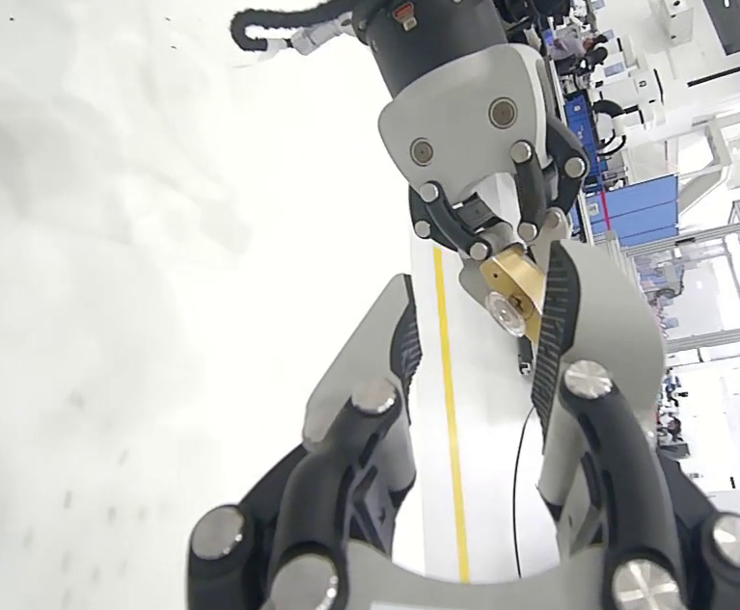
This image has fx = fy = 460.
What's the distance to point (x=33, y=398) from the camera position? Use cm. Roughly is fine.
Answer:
25
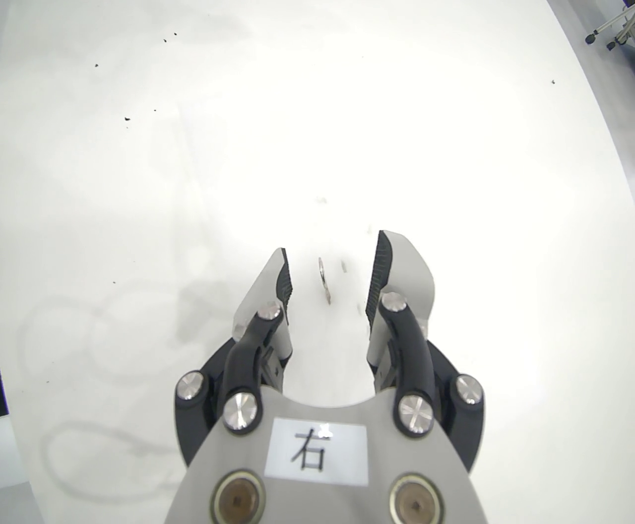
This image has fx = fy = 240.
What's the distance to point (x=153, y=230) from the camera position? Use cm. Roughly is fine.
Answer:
15
